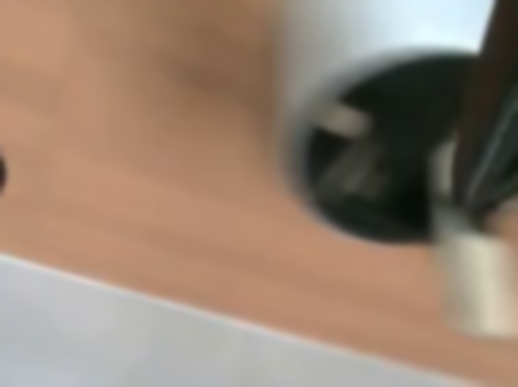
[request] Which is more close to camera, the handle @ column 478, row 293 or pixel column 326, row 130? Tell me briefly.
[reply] Looks like the handle @ column 478, row 293.
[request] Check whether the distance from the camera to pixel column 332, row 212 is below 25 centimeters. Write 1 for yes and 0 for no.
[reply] 0
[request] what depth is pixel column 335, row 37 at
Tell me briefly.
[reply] About 33.3 centimeters from the camera.
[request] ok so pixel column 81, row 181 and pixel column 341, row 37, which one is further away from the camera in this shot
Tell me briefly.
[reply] Pixel column 81, row 181 is further.
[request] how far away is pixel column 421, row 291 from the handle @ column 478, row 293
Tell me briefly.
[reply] About 54.2 centimeters.
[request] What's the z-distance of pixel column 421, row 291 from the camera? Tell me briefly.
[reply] 78.7 centimeters from the camera.
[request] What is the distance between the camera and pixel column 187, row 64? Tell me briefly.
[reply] Around 53.7 centimeters.
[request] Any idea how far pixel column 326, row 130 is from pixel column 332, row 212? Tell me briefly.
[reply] ~6.3 centimeters
